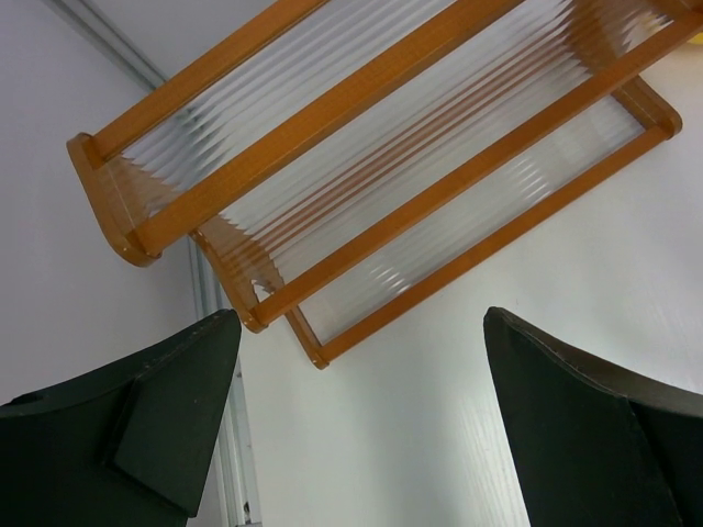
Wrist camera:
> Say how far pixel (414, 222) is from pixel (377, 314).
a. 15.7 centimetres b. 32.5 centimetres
a.
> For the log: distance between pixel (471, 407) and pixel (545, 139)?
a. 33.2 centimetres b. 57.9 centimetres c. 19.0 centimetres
a.
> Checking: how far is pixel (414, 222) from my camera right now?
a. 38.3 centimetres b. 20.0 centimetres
a.
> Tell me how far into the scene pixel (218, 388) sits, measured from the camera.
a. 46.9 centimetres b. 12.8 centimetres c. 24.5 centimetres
b.
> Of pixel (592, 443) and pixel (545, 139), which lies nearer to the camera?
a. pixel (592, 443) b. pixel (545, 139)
a.
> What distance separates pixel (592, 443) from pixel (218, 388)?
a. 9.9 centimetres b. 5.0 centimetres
a.
